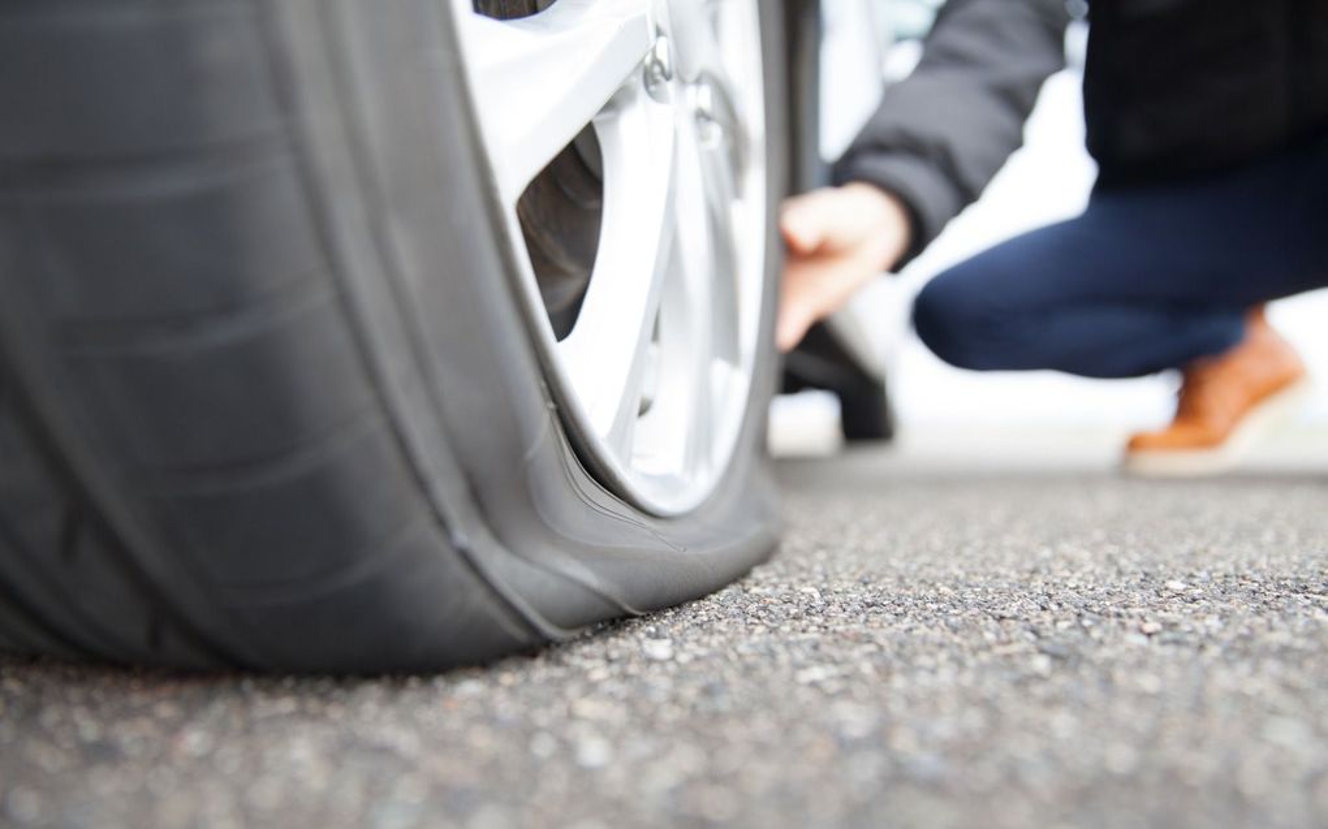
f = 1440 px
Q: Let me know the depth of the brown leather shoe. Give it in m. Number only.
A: 1.42
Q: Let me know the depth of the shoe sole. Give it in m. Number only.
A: 1.42
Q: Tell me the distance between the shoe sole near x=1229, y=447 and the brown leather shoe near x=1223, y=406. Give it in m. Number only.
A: 0.04
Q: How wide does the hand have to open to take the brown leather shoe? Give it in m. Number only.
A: 0.10
